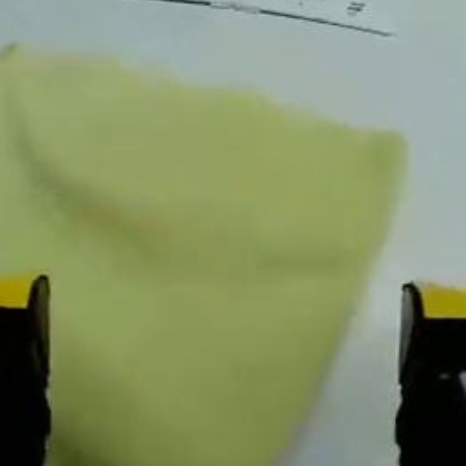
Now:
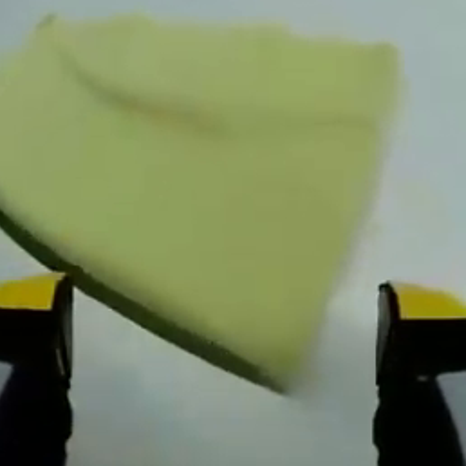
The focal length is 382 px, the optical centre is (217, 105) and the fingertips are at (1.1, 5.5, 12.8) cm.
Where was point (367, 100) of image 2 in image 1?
[354, 215]
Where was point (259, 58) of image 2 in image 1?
[226, 142]
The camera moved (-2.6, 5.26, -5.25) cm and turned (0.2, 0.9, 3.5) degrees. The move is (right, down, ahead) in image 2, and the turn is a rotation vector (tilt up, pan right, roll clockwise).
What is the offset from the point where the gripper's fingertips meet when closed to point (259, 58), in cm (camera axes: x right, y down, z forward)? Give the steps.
Match in image 1: (226, 142)
Lens distortion: small
Corrected for the turn = (226, 142) rotated by (-0.2, -0.9, -3.5) degrees = (222, 143)
Disparity in y = 143 − 58 = 85 px
Pixels from centre = 143 − 105 = 38 px
Depth = (focal length × move down − pixels from centre × move ahead) / disparity = (382 × 5.26 − 38 × (-5.25)) / 85 = (2009.32 − (-199.5)) / 85 = 2208.82 / 85 = 26.0 cm
Right of the camera = (x − centre x) × depth / focal length = (259 − 217) × 26.0 / 382 = 2.9 cm
Down from the camera = (y − centre y) × depth / focal length = (58 − 105) × 26.0 / 382 = -3.2 cm
From the fingertips = (right, down, depth) − fingertips = (2.9, -3.2, 26.0) − (1.1, 5.5, 12.8) = (1.8, -8.7, 13.2) cm
If I closed now, would that point be between the fingertips? no
